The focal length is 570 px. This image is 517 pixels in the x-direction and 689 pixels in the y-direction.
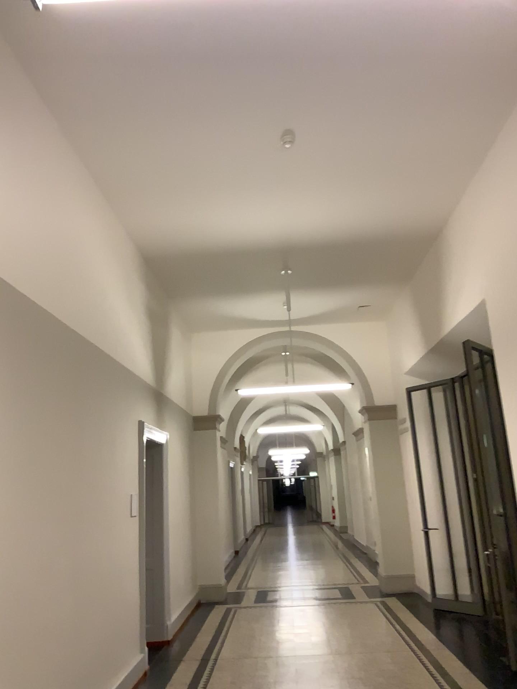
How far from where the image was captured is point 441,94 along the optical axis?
14.1 ft

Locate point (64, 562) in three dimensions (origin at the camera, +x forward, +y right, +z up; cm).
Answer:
(391, -132, -154)

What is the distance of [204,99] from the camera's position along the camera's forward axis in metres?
4.20

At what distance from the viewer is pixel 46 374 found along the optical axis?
3818mm

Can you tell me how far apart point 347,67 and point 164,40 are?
125cm

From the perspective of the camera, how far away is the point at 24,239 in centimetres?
362

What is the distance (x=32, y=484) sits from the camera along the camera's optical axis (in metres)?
3.47

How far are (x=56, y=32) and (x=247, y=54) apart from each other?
3.94 feet

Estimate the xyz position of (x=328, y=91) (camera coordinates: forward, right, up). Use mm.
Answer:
(4195, 521, 1799)

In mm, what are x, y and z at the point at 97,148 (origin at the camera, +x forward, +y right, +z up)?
(4699, -1315, 1551)

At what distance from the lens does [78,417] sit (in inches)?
171

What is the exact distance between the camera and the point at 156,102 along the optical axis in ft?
13.8

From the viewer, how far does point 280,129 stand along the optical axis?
4617 mm

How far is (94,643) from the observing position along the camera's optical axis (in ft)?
14.4

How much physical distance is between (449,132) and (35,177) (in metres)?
3.29
